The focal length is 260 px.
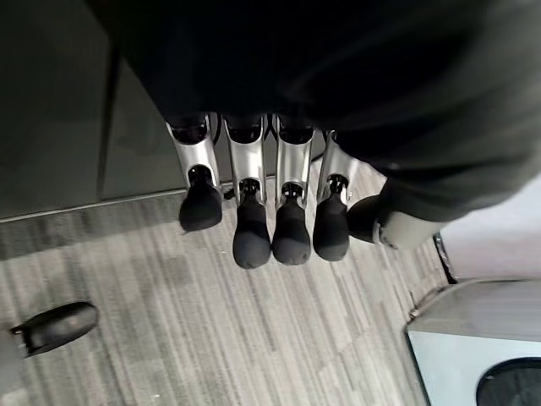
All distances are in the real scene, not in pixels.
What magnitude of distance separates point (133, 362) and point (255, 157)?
0.58 metres

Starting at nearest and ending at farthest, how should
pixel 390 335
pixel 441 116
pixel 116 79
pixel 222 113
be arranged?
pixel 441 116 → pixel 222 113 → pixel 116 79 → pixel 390 335

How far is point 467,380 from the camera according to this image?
0.86 m

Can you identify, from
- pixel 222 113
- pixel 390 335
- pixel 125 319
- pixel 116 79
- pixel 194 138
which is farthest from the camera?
pixel 390 335

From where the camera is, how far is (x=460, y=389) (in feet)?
2.90

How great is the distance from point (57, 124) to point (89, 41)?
0.08 metres

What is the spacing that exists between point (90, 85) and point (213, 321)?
579 mm

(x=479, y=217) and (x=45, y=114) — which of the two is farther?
(x=479, y=217)

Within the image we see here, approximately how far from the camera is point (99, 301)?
52.4cm

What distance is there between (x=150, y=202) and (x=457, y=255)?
1.32m

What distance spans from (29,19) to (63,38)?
0.01m

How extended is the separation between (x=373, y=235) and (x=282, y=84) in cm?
8.4

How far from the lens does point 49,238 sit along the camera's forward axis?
50.6 cm

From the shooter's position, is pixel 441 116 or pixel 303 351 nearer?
pixel 441 116

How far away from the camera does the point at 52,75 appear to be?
14.3 centimetres

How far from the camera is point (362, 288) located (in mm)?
959

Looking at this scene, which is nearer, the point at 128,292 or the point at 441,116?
the point at 441,116

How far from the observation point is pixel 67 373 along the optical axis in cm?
47.0

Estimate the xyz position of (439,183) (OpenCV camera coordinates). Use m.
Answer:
(0.046, -0.010, 0.074)

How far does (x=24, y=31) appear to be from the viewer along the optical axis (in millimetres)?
115

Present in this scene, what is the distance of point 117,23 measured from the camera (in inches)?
2.59

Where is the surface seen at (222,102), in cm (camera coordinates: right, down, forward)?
(-1.6, -3.5, 8.1)

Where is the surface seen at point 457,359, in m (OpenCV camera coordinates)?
(0.607, 0.473, 0.880)
